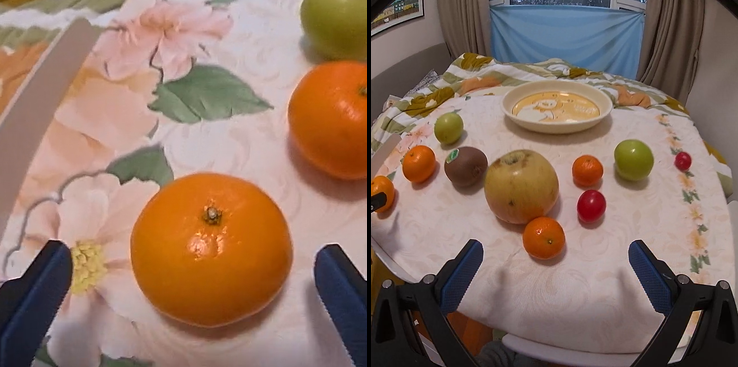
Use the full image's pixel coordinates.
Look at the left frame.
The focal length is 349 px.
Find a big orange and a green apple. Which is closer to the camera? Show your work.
Big orange: pixel (211, 248), depth ~ 10.5 cm
Green apple: pixel (342, 17), depth ~ 17.6 cm
Comparison: 10.5 < 17.6
Closer: big orange
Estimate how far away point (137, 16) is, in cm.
26.2
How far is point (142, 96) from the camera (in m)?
0.21
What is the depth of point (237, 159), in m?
0.18
